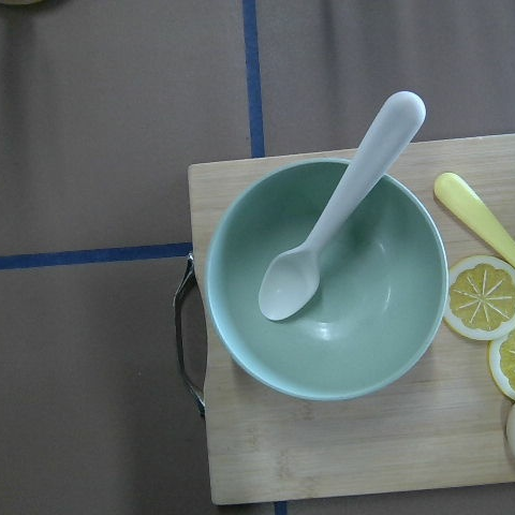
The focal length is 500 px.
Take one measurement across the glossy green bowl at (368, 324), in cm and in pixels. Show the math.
True size ≈ 13.5 cm
Edge pixels: (326, 160), (326, 399)
Apparent size = 399 − 160 = 239 px
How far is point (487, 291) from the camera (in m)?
0.34
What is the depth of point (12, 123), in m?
0.38
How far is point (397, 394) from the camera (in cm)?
34.1
